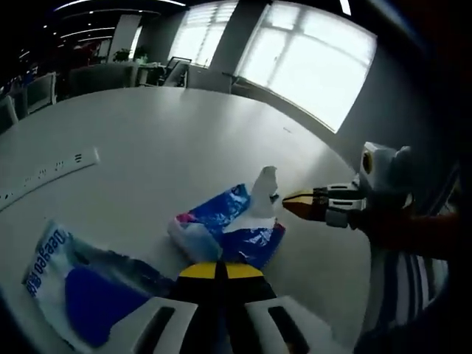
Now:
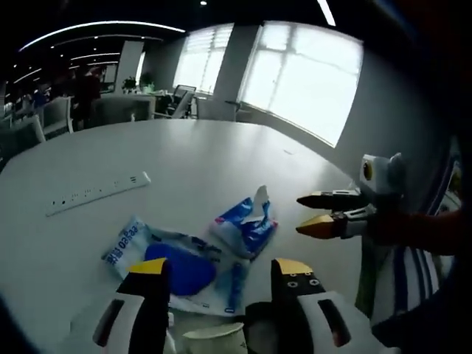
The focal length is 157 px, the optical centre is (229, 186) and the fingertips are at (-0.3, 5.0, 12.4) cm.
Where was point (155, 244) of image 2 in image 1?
[79, 269]
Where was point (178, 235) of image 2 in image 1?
[112, 255]
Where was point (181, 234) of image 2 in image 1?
[117, 255]
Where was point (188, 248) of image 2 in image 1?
[128, 279]
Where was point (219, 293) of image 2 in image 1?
out of view
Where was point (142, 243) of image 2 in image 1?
[63, 267]
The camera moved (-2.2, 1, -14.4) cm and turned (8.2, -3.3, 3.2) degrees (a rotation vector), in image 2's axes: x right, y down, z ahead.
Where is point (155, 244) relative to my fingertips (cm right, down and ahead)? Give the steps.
Same point in image 1: (79, 269)
Lens distortion: too large to triangulate
Depth by eye ≈ 22.3 cm
Right of the camera ≈ -12.0 cm
Down from the camera ≈ 9.4 cm
From the fingertips = (right, down, depth) - fingertips = (-12.0, 9.4, 22.3) - (-0.3, 5.0, 12.4) = (-11.7, 4.4, 9.9) cm
Between the fingers? no
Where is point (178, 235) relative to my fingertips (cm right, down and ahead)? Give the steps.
Same point in image 1: (112, 255)
Lens distortion: too large to triangulate
Depth by eye ≈ 24.7 cm
Right of the camera ≈ -8.6 cm
Down from the camera ≈ 8.3 cm
From the fingertips = (right, down, depth) - fingertips = (-8.6, 8.3, 24.7) - (-0.3, 5.0, 12.4) = (-8.3, 3.3, 12.3) cm
Between the fingers? no
